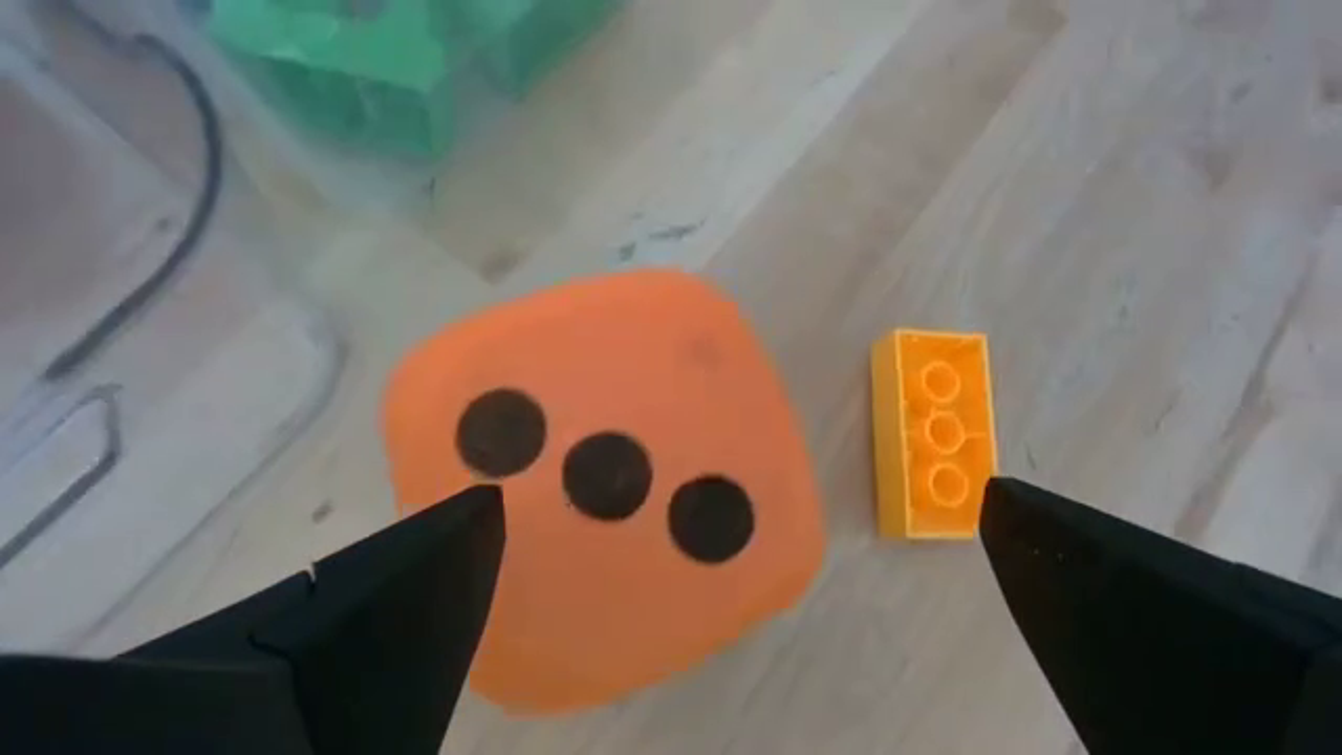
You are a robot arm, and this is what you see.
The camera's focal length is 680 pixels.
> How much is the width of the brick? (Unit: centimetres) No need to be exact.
4
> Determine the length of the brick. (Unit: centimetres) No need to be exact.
7
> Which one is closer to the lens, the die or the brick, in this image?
die
